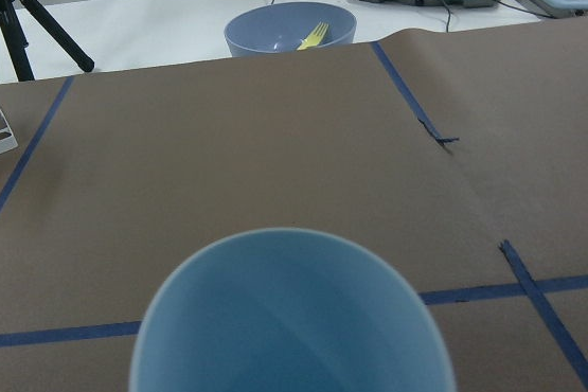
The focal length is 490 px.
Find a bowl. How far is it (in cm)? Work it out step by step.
Position in the image: (268, 29)
Edge pixels: (224, 34), (355, 18)
Size in pixels = sqrt((355 - 224)^2 + (34 - 18)^2) = 132 px
Real size: about 19.6 cm
Distance from the camera = focal length * real size / size in pixels = 490 * 19.6 / 132 = 72.8 cm
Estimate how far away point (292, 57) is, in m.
0.626
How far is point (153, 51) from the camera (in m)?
0.946
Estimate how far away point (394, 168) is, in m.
0.426
